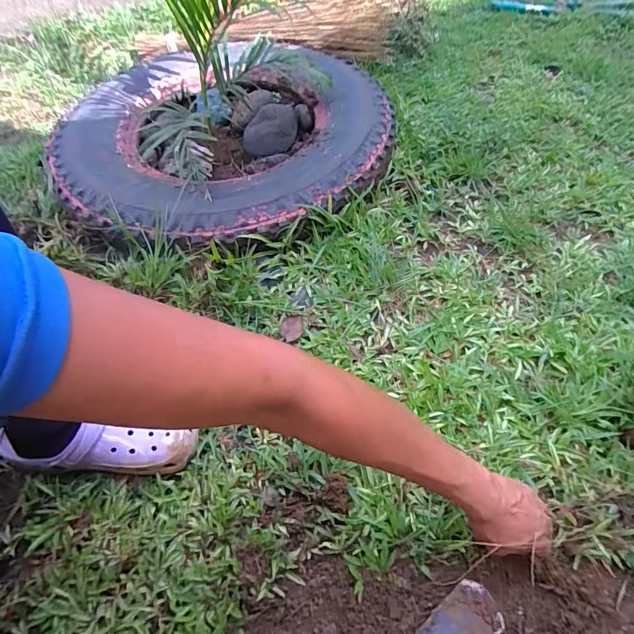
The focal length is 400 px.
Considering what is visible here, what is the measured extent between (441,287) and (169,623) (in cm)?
57.7

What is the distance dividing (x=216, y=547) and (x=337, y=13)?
1.140 m

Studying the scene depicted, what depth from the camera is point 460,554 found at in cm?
44.7

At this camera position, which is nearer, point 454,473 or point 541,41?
point 454,473

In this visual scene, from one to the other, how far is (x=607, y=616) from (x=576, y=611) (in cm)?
3.3

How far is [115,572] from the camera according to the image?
456 millimetres

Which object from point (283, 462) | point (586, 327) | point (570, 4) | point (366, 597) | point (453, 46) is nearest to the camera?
point (366, 597)

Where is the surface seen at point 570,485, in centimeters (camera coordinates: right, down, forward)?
(30.4, 20.2, 47.6)

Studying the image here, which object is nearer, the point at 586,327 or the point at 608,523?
the point at 608,523

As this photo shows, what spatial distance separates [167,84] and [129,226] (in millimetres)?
498

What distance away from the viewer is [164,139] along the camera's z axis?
2.403 ft

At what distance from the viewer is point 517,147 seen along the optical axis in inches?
33.56

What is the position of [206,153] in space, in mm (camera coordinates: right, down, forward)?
(-181, -267, 650)

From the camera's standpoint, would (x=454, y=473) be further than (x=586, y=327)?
No

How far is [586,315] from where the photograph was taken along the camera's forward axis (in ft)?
2.008

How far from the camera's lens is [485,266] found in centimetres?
69.4

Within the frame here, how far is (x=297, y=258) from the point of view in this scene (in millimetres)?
671

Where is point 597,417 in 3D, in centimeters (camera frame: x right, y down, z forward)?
(36.2, 13.0, 51.2)

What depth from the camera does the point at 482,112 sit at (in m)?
0.950

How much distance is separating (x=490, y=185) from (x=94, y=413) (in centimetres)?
82.6

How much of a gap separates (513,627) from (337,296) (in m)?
0.464

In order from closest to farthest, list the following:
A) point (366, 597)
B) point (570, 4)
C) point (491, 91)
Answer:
1. point (366, 597)
2. point (491, 91)
3. point (570, 4)

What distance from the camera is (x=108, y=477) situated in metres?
0.515
